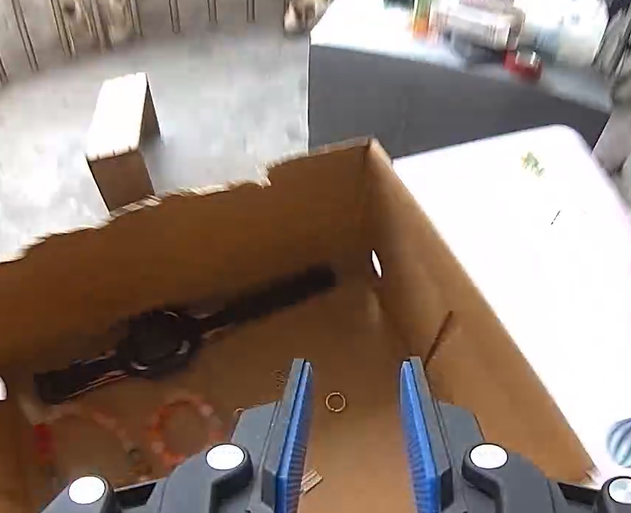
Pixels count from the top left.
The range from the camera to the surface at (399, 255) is 28.2 centimeters.
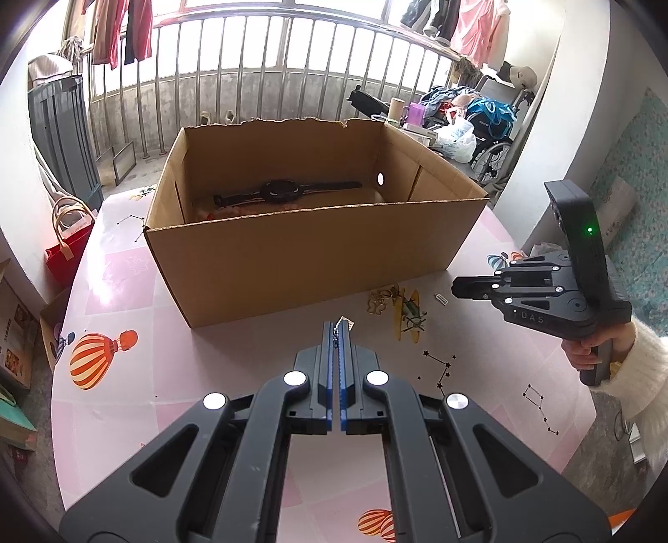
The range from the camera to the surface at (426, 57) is 146.4 centimeters.
